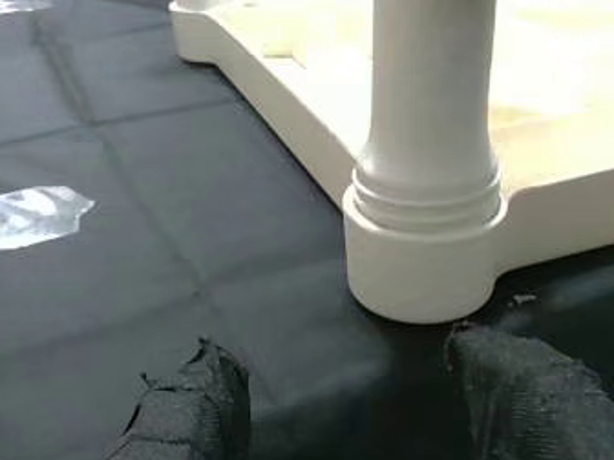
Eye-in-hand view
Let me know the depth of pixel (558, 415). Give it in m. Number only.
0.075
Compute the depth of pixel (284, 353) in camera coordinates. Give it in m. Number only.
0.249
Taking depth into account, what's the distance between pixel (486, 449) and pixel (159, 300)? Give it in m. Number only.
0.205
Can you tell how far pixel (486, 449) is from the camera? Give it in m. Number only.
0.091
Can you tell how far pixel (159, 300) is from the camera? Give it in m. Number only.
0.281
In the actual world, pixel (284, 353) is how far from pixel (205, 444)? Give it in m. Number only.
0.174
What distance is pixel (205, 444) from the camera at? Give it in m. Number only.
0.077
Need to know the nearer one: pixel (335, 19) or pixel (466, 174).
pixel (466, 174)
